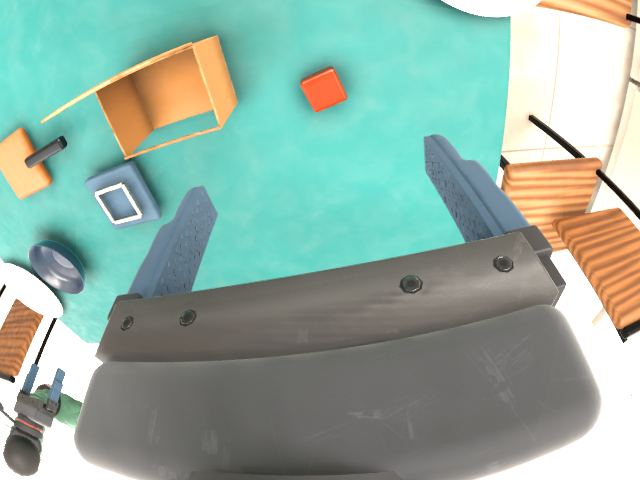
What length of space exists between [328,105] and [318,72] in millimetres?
45

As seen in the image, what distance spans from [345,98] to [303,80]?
0.191 feet

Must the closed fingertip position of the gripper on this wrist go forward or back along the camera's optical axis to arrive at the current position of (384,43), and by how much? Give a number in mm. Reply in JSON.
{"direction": "forward", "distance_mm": 186}

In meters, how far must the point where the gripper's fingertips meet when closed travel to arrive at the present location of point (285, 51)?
0.285

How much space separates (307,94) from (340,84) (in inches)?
1.71

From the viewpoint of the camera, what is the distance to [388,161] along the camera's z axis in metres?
0.458

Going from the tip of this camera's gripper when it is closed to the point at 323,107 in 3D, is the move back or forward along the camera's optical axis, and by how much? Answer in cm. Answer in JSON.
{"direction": "forward", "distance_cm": 22.5}

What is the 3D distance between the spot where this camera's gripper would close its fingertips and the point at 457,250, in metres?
0.098

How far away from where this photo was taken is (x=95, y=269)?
0.608m

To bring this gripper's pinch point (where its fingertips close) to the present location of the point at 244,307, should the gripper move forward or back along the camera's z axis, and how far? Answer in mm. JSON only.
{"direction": "back", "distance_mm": 84}

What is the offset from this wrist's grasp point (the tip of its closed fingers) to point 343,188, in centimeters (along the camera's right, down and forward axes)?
(4.1, -5.1, 34.1)

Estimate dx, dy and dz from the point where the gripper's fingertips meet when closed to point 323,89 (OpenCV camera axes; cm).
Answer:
(0.8, -15.7, 20.8)

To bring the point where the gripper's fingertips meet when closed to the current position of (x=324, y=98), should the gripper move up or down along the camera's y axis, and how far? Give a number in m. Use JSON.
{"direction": "up", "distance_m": 0.148}

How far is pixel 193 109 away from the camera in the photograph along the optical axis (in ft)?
1.258

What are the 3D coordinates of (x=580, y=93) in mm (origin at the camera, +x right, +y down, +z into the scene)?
(1276, -718, 1020)

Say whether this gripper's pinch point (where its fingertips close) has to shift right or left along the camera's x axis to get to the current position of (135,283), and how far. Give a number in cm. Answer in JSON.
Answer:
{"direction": "left", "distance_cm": 6.6}

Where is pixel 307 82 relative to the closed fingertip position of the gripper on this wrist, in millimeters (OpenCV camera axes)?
(-12, -163, 201)

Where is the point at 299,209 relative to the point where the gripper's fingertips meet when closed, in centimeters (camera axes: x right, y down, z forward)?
(-3.1, -1.9, 36.7)

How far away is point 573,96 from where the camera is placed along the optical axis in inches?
40.84

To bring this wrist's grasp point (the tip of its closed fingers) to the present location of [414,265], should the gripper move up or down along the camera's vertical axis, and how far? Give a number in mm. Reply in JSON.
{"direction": "down", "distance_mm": 37}
